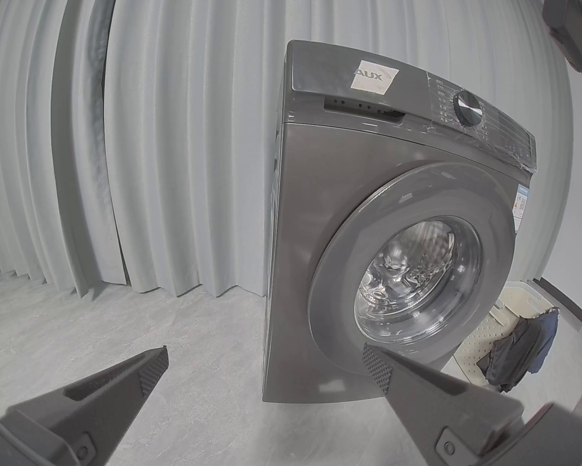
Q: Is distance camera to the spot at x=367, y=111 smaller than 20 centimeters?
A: No
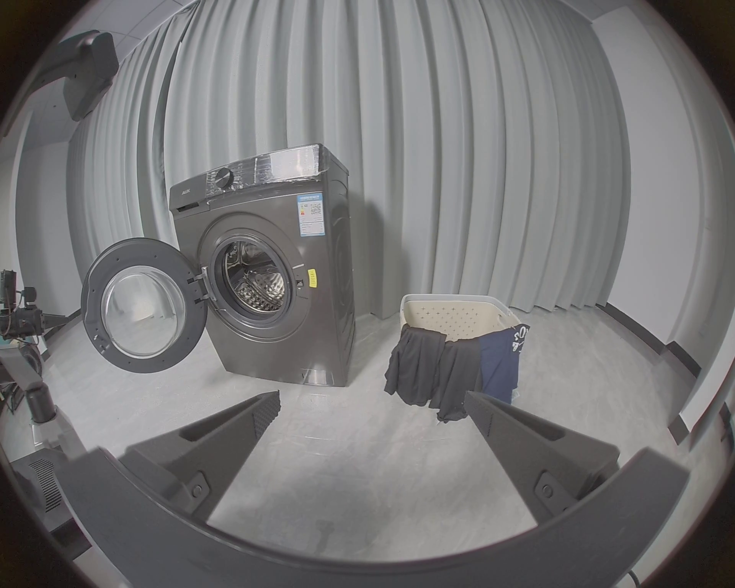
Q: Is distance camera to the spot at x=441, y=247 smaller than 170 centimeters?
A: Yes
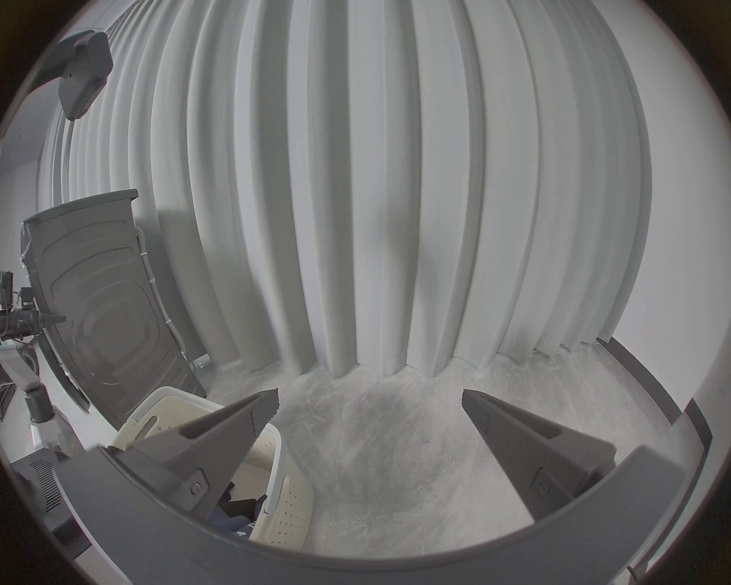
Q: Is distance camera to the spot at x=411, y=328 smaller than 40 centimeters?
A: No
